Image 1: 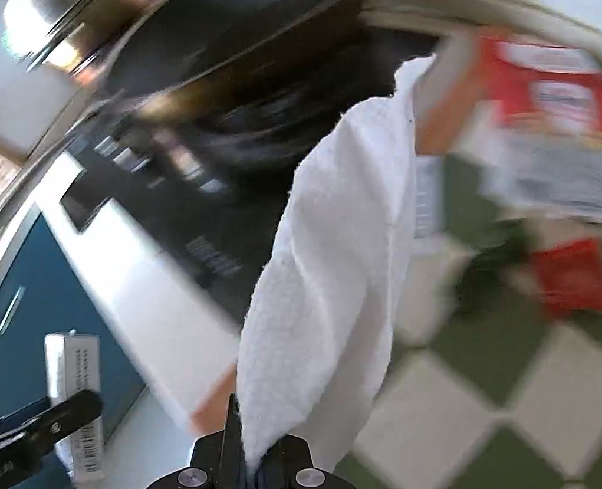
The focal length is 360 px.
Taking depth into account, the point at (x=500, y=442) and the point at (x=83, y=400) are 13 inches apart.
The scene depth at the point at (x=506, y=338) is 8 inches.
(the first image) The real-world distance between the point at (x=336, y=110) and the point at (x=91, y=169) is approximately 19 inches.
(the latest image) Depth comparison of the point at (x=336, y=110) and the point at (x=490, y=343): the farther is the point at (x=336, y=110).
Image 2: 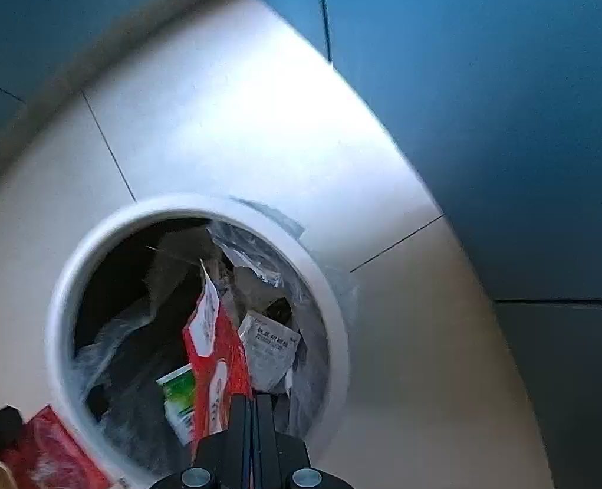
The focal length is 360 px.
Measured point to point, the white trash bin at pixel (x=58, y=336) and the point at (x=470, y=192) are 16 inches apart.
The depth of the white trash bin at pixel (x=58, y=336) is 10 inches.
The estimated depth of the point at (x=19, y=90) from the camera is 20 inches.
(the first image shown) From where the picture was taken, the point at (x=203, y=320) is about 12 inches away.
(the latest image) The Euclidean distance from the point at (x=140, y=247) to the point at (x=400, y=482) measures 19 inches.
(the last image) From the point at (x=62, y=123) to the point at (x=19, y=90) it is 5 inches.
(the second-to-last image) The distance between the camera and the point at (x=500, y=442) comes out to 7 inches.
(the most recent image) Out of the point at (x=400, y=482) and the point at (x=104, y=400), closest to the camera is the point at (x=104, y=400).
